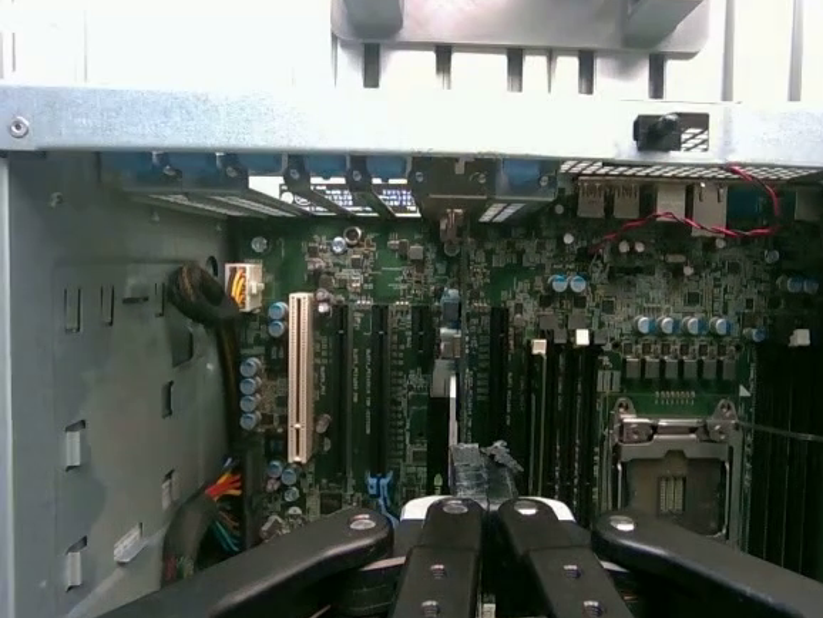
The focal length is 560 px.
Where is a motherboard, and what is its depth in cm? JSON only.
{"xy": [577, 341], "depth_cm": 27.8}
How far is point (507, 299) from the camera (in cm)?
29.5
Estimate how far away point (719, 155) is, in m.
0.14
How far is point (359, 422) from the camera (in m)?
0.29
